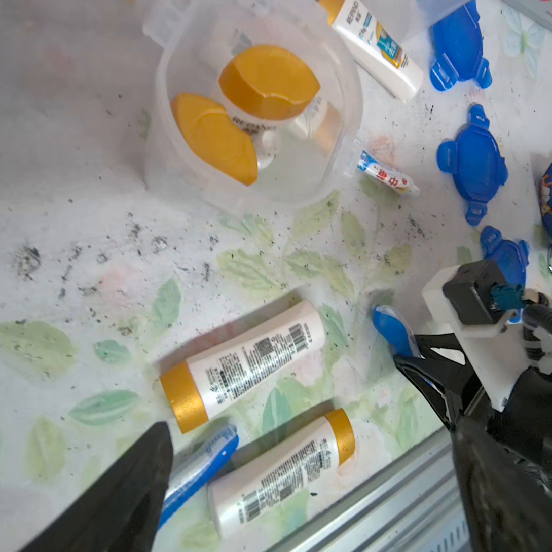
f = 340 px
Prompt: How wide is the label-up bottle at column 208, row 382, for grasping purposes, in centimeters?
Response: Just about 3.4 centimeters.

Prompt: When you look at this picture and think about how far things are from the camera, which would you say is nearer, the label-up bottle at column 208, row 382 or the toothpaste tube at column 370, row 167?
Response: It looks like the label-up bottle is nearer.

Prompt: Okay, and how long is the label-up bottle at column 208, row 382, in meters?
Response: About 0.112 meters, I think.

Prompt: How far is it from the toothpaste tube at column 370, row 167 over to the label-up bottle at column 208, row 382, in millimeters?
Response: roughly 204 millimeters

